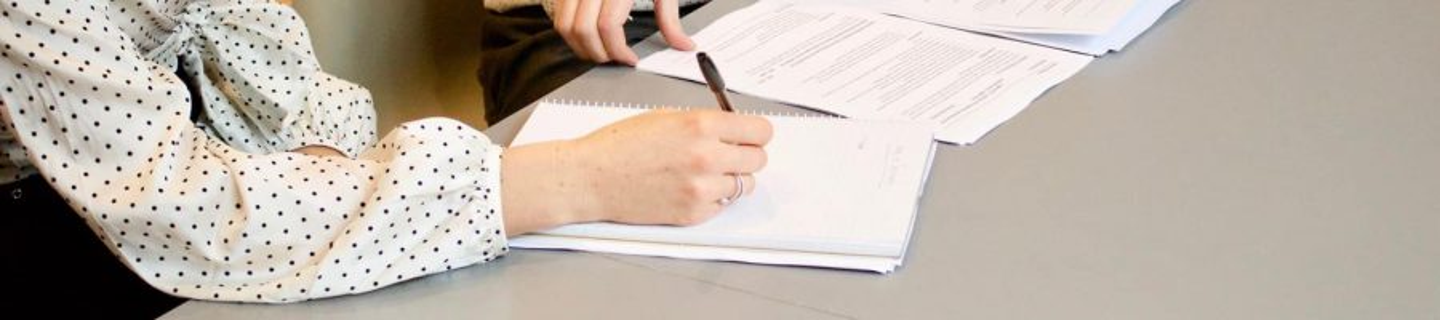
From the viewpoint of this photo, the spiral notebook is 1.3 m away.
